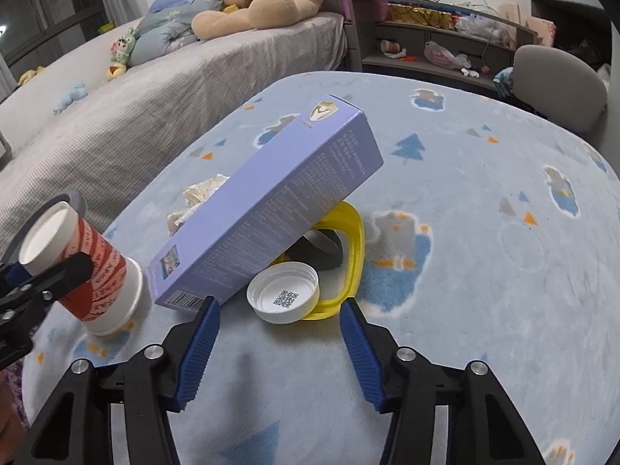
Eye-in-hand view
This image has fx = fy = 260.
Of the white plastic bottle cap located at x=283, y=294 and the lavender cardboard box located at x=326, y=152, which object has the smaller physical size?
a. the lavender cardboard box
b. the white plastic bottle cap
b
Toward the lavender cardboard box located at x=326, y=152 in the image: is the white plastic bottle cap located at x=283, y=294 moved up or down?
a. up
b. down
a
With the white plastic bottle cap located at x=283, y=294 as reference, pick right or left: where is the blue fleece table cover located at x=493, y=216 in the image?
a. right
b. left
a
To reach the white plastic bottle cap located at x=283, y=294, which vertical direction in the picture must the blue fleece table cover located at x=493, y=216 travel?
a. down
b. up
a
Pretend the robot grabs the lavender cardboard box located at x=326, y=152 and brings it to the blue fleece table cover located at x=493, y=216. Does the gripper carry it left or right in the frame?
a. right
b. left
a
